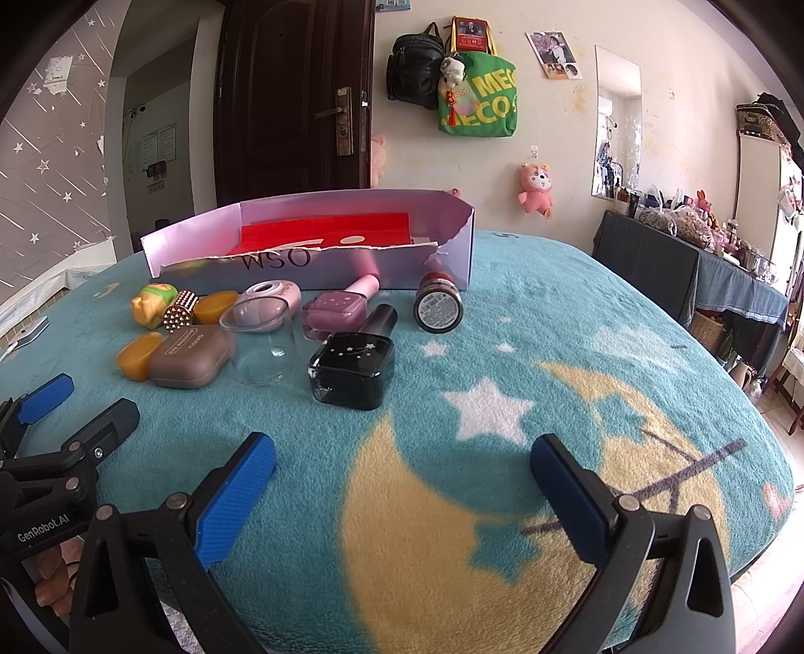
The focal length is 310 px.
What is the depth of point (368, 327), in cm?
16.1
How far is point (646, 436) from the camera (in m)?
0.11
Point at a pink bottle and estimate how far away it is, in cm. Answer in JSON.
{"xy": [333, 312], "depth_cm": 17.3}
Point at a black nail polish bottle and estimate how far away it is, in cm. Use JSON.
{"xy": [350, 373], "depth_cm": 12.4}
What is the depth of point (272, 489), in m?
0.10
